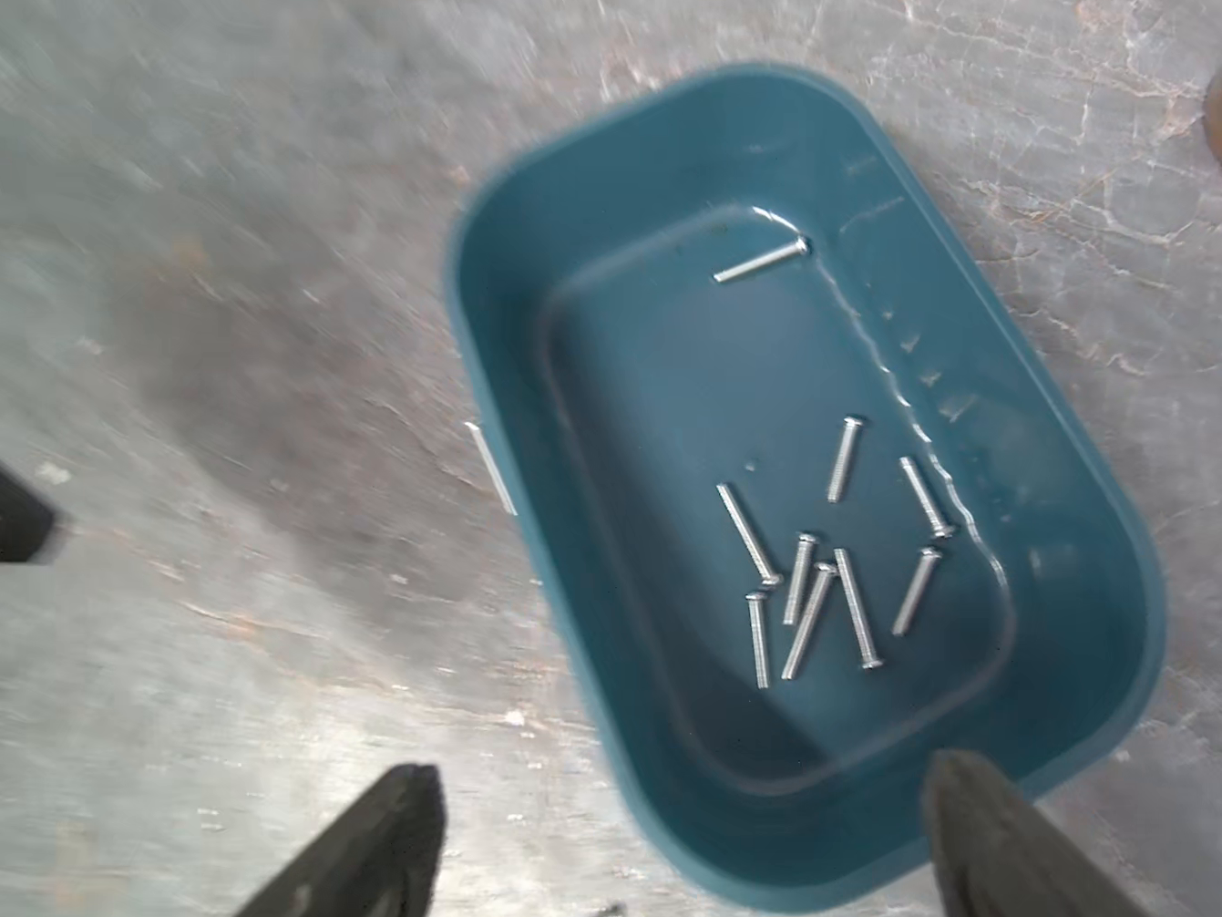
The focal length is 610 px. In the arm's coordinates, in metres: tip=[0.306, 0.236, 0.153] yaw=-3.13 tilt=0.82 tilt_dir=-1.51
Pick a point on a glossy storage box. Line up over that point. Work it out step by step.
Glossy storage box: pixel (657, 381)
Where the gripper would land: (705, 749)
Gap right in the image ≈ -0.021 m
Gap up in the image ≈ 0.138 m
Image right, in the arm's axes = (cos(yaw), sin(yaw)) = (cos(-3.13), sin(-3.13)) = (-1.000, -0.012)
Image up, in the arm's axes = (-sin(yaw), cos(yaw)) = (0.012, -1.000)
Move = gap right × image right + gap up × image up = -0.021 × (-1.000, -0.012) + 0.138 × (0.012, -1.000) = (0.023, -0.138) m
Goal = tip + move = (0.306, 0.236) + (0.023, -0.138) = (0.329, 0.098) m
Length of the move = √(0.023² + (-0.138)²) = 0.140 m
Lined up before moving (within 0.02 m)? 0.140 ≥ 0.02, so no
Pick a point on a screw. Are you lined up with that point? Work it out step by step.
Screw: pixel (930, 556)
Where the gripper would land: (705, 749)
Gap right in the image ≈ 0.088 m
Gap up in the image ≈ 0.066 m
Image right, in the arm's axes = (cos(yaw), sin(yaw)) = (cos(-3.13), sin(-3.13)) = (-1.000, -0.012)
Image up, in the arm's axes = (-sin(yaw), cos(yaw)) = (0.012, -1.000)
Move = gap right × image right + gap up × image up = 0.088 × (-1.000, -0.012) + 0.066 × (0.012, -1.000) = (-0.087, -0.067) m
Goal = tip + move = (0.306, 0.236) + (-0.087, -0.067) = (0.219, 0.169) m
Length of the move = √((-0.087)² + (-0.067)²) = 0.110 m
Lined up (within 0.02 m)? 0.110 ≥ 0.02, so no
